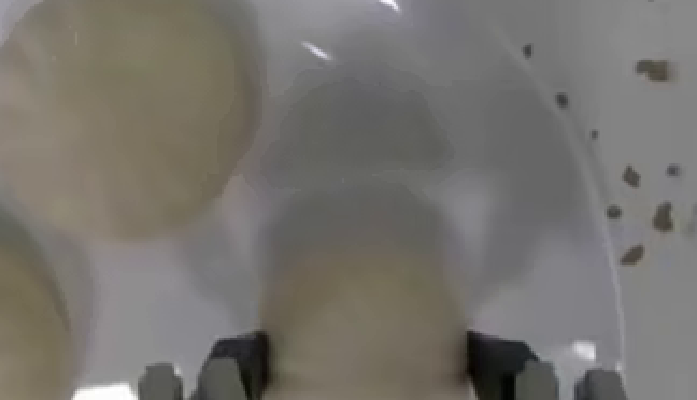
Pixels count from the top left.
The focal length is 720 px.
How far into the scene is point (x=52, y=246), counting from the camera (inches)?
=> ~9.0 inches
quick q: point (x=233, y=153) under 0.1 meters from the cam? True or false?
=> false
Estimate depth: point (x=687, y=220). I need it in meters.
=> ~0.256 meters
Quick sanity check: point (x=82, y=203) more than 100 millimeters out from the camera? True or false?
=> true
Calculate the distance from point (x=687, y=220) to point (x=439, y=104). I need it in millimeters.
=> ~99 millimeters
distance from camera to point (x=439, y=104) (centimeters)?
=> ~24.2 centimeters
